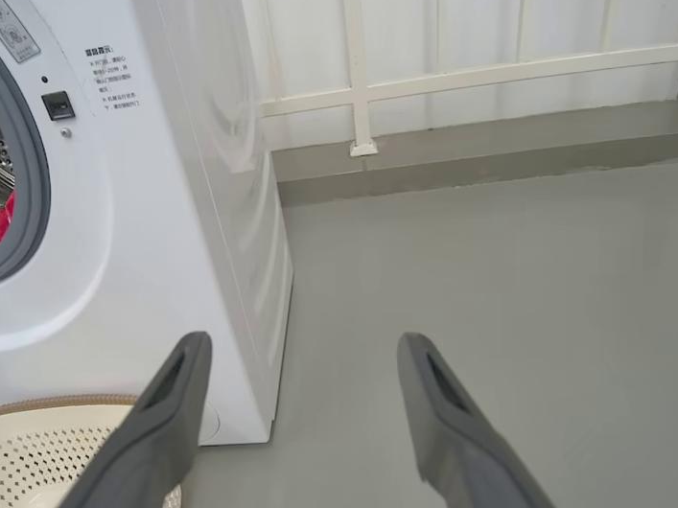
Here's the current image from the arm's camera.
point (105, 146) or point (233, 93) farther away:
point (233, 93)
point (465, 57) → point (613, 275) length (metres):
0.62
which nearer point (613, 275) or point (513, 73):
point (613, 275)
camera-to-point (465, 57) distance (metres):
1.15
